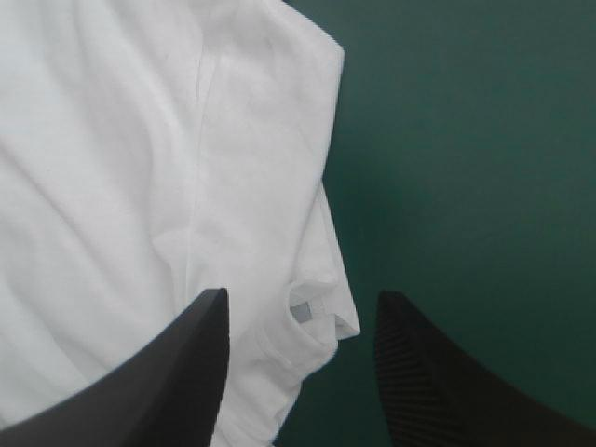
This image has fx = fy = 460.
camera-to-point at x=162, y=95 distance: 8.9 in.
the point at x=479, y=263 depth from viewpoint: 8.9 in.
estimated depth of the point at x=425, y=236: 8.9 in.
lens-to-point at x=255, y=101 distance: 8.8 in.
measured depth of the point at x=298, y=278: 9.0 in.
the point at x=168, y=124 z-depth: 8.9 in.
